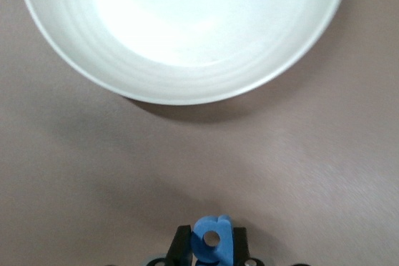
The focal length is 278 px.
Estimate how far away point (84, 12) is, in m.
0.178
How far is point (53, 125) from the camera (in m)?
0.188
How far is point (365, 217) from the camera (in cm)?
17.9
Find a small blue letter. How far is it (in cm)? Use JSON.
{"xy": [213, 248], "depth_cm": 15.5}
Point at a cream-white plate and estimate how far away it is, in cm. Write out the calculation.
Position in the image: (100, 67)
Edge pixels: (43, 36), (319, 36)
Size in the image = 319 - 43 = 276 px
Real size: about 15.9 cm
Depth = focal length * real size / size in the image = 278 * 15.9 / 276 = 16.0 cm
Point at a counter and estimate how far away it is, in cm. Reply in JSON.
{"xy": [372, 152], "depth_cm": 18.1}
